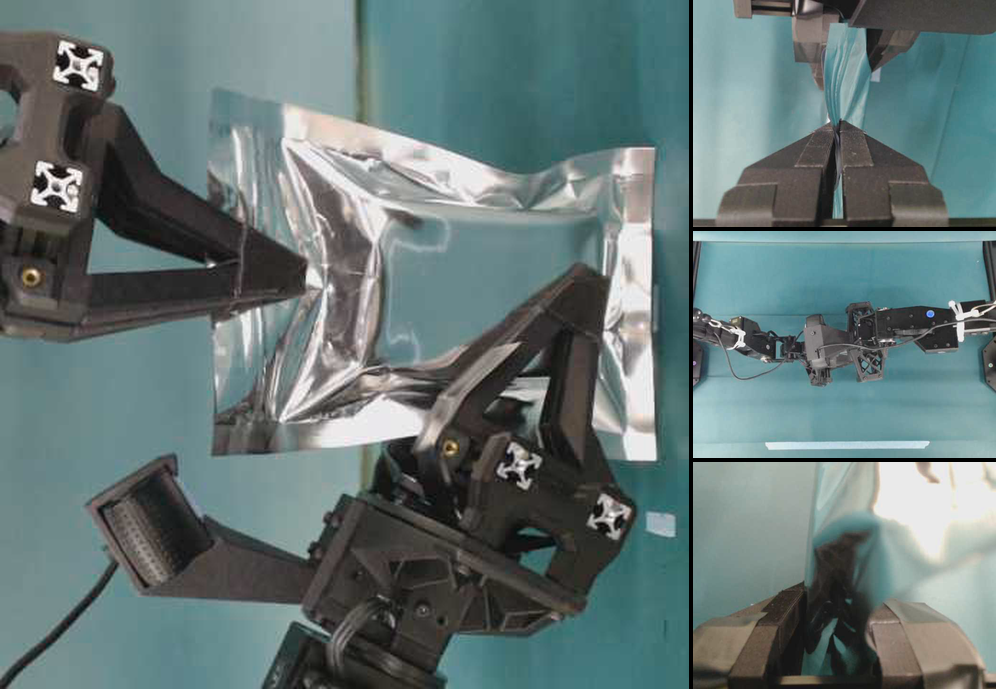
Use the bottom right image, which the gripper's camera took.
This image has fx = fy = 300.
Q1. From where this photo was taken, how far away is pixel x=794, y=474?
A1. Approximately 22.6 cm.

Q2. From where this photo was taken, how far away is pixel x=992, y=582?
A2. Approximately 19.6 cm.

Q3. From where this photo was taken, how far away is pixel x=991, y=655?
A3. Approximately 17.3 cm.

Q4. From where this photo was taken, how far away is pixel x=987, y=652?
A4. Approximately 17.4 cm.

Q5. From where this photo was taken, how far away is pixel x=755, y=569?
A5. Approximately 18.8 cm.

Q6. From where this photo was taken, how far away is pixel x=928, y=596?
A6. Approximately 19.2 cm.

